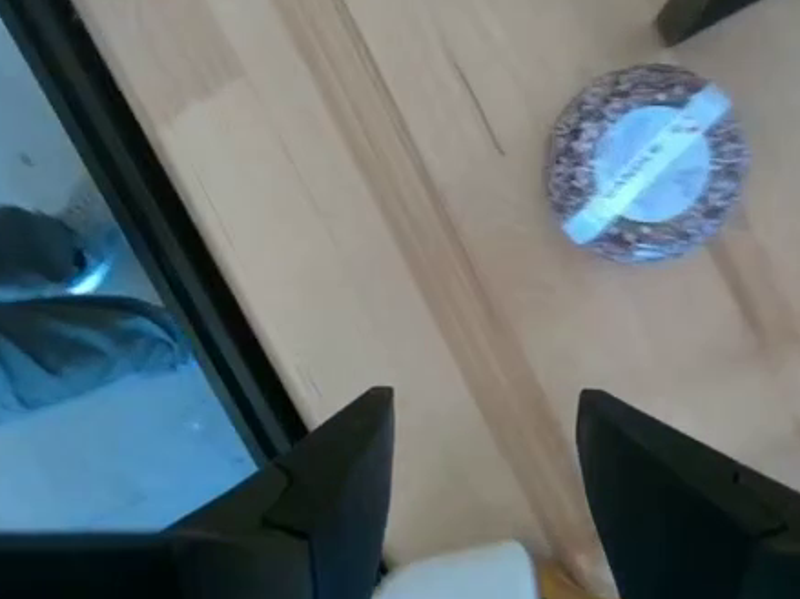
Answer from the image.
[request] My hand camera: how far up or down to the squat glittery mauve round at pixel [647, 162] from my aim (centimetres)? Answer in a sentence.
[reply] Seen from the wrist camera, the squat glittery mauve round at pixel [647, 162] sits off the gripper axis vertically, at 3.6cm up.
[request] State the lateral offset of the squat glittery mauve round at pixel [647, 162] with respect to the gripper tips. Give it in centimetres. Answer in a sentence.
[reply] The horizontal offset in the image from the tool tip to the squat glittery mauve round at pixel [647, 162] is 5.2cm to the right.
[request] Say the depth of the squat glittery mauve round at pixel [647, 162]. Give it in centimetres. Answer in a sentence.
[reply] The camera's distance to the squat glittery mauve round at pixel [647, 162] comes out to 17.5cm.
